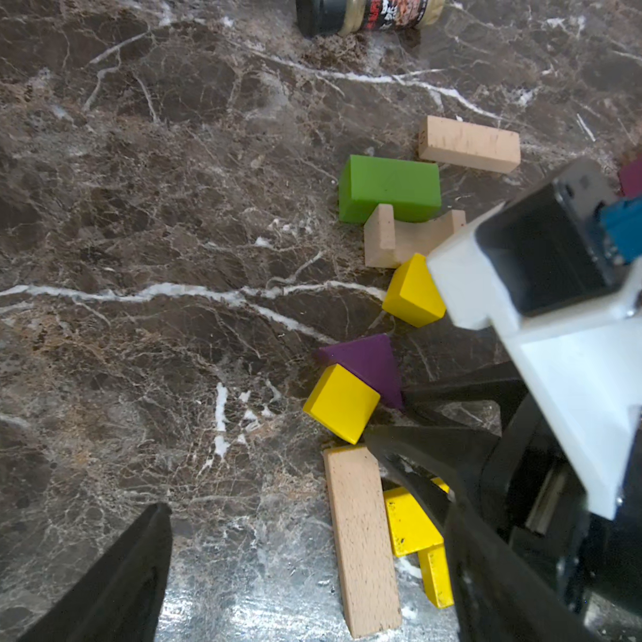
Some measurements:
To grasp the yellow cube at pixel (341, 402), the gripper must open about 3 centimetres.
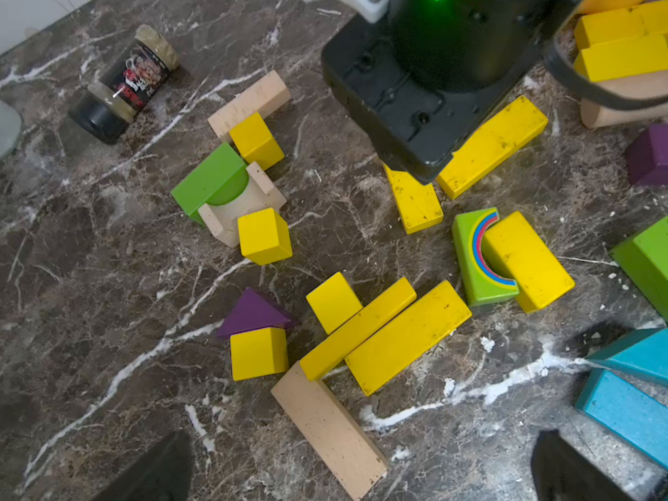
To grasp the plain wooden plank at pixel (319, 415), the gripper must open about 3 centimetres.
